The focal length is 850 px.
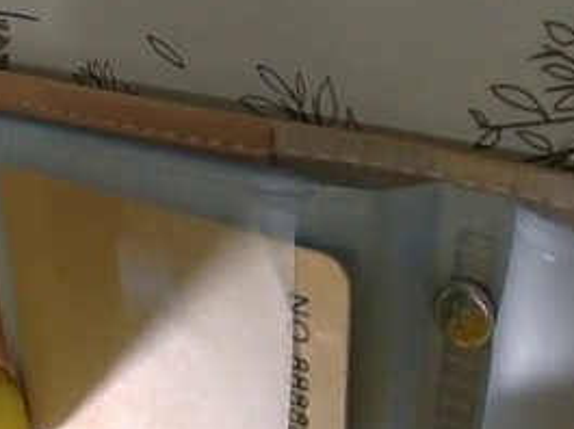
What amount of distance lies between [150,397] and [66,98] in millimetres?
40

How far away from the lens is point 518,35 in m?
0.077

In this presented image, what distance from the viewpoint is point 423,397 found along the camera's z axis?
0.091 m

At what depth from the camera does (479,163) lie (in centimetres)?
8.1

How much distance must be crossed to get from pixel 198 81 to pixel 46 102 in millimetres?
24

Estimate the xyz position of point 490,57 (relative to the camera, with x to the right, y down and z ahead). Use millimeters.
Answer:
(18, -14, 79)

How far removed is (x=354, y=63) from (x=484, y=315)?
2.8 centimetres

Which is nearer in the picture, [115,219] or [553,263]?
[553,263]

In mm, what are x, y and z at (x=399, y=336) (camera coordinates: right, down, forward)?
(11, 13, 89)

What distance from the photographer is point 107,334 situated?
0.109 metres

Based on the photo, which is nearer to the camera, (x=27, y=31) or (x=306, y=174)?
(x=306, y=174)

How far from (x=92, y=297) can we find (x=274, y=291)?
2.8cm

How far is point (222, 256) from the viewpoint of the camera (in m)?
0.095

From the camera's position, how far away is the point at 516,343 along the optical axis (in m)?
0.084

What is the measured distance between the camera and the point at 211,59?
0.095 meters

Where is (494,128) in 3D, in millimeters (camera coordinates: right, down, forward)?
(19, -8, 81)

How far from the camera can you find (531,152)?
0.261 ft

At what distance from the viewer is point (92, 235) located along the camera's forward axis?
0.104 meters

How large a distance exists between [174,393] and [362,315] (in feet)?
0.102
